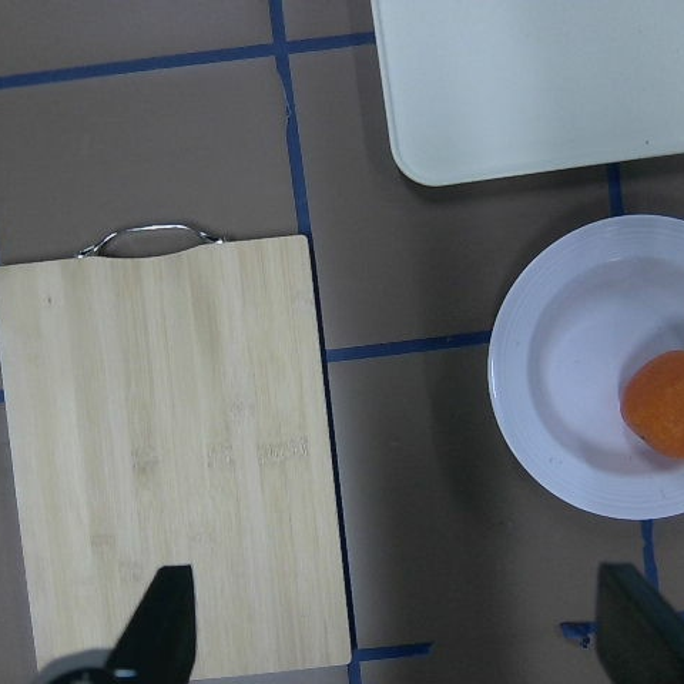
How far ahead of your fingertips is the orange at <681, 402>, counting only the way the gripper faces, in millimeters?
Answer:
around 295 millimeters
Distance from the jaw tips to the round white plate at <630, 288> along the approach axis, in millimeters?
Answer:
around 348 millimeters
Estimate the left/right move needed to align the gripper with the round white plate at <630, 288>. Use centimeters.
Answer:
right: 20.5 centimeters
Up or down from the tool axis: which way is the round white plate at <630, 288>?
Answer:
up
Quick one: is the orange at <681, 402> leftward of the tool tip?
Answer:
no
